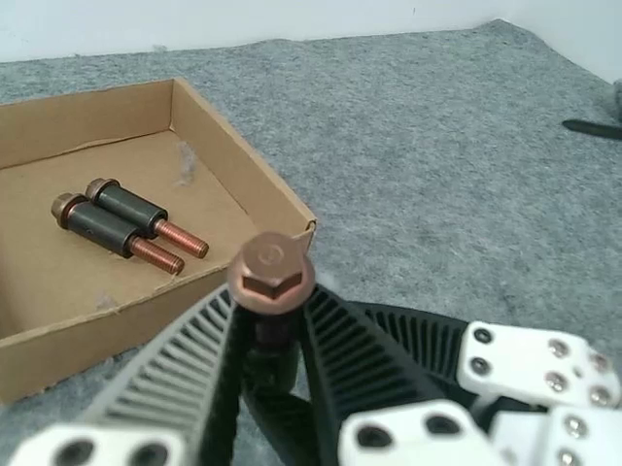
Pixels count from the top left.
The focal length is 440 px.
| point <403, 85> depth (from camera) | 19.8 inches |
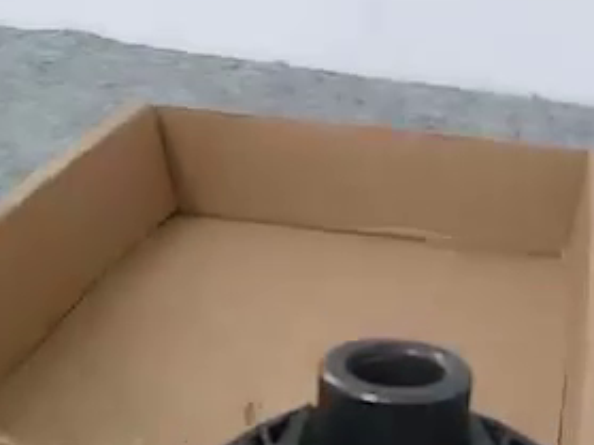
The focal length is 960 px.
| point <552, 269> depth (from camera) | 11.7 inches |
